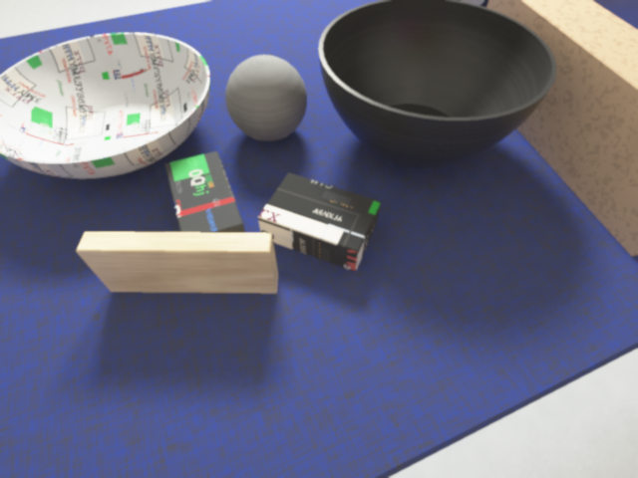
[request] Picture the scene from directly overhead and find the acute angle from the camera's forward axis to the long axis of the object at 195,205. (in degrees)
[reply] 21°
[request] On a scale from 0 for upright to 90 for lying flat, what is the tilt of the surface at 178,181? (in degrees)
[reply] 90°
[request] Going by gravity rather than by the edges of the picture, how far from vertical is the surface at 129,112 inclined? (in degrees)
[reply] 90°
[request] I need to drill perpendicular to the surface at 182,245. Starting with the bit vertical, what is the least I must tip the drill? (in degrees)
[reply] 1°
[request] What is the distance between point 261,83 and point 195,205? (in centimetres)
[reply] 10.6cm
